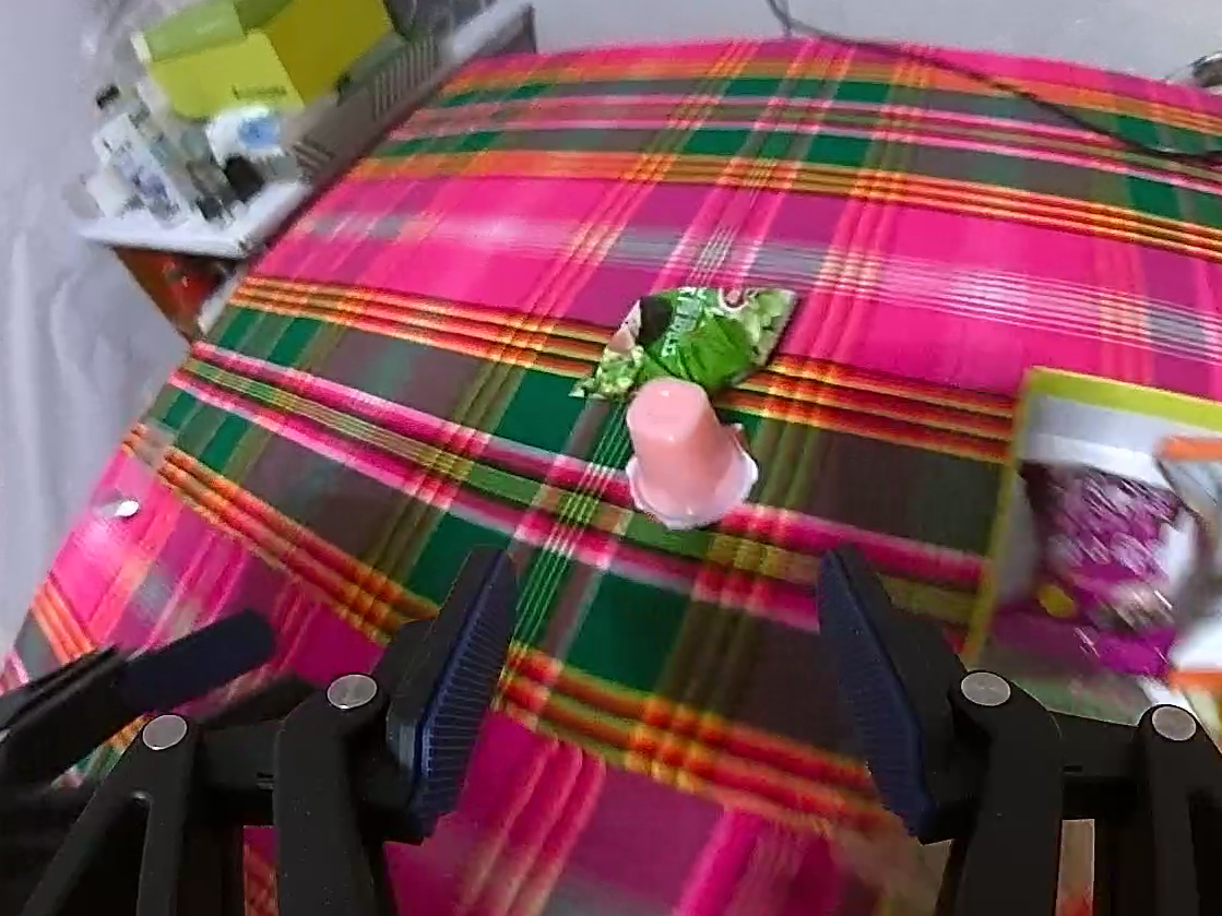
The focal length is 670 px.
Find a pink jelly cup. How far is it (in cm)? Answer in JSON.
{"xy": [680, 455], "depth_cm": 21.5}
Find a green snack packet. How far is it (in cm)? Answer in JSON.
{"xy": [702, 341], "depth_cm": 24.4}
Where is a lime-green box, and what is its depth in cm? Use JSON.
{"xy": [260, 46], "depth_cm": 45.8}
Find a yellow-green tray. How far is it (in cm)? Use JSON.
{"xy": [1199, 417], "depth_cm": 17.3}
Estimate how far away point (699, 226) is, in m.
0.338
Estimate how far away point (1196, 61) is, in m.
0.439
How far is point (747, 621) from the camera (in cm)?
20.4
